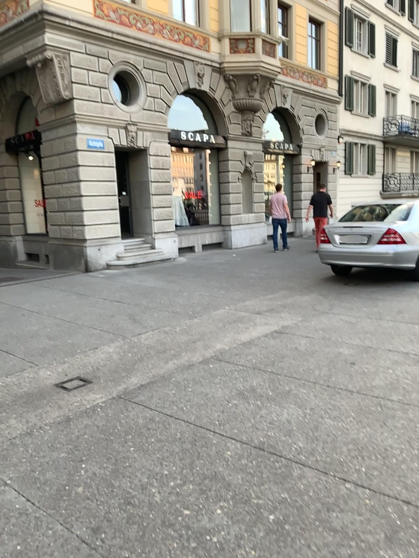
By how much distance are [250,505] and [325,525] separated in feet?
1.18

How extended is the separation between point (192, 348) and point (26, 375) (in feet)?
5.31

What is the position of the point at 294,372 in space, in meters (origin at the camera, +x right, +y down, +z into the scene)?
(0.73, 0.82, 4.02)

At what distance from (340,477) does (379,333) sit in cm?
279

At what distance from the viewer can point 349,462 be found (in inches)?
102

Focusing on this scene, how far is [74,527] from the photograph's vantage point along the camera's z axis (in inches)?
86.6

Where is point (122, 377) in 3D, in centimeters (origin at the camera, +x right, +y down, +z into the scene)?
(-79, 89, 416)

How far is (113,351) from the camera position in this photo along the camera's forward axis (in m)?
4.94

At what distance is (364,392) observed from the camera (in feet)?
11.6

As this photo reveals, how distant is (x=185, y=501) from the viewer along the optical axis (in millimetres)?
2334

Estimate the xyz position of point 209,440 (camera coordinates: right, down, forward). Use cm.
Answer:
(-1, 103, 294)

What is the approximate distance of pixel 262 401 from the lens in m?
3.49

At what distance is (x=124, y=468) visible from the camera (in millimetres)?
2668

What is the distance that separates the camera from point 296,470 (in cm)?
255

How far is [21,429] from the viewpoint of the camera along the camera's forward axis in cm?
323

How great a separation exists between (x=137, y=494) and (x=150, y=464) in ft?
0.95
